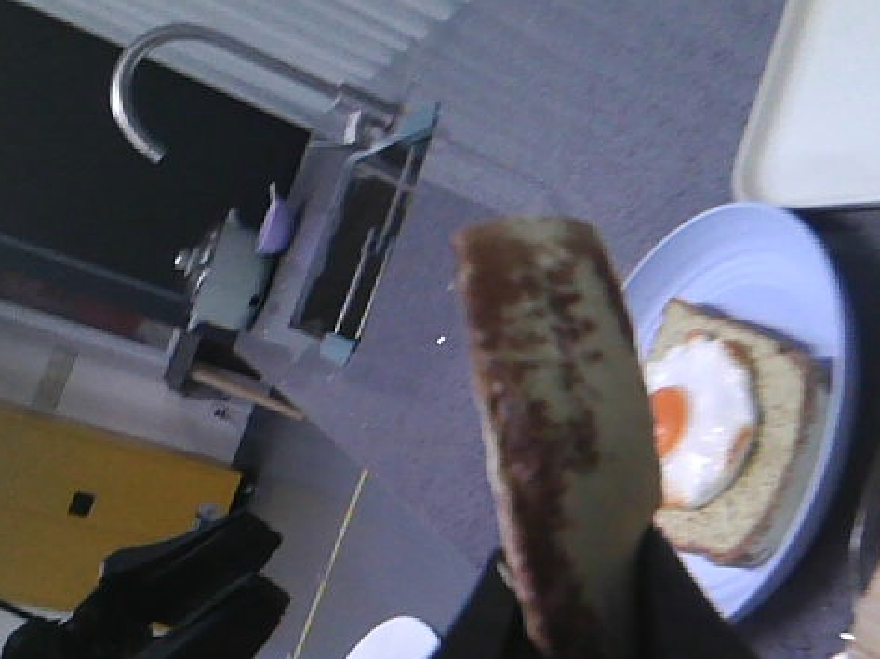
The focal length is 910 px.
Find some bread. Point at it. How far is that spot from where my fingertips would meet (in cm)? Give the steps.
Where the fingertips would meet: pixel (590, 613), depth ≈ 11.7 cm
Bread: pixel (559, 378), depth ≈ 9.4 cm
Forward = object depth - fingertip depth = 9.4 - 11.7 = -2.3 cm
Right of the fingertips ≈ -0.4 cm
Down from the fingertips ≈ -3.0 cm
Straight-line distance = √(forward² + right² + down²) = √((-2.3)² + (-0.4)² + (-3.0)²) = 3.8 cm
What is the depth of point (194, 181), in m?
2.115
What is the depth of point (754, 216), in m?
0.448
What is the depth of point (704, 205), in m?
0.544
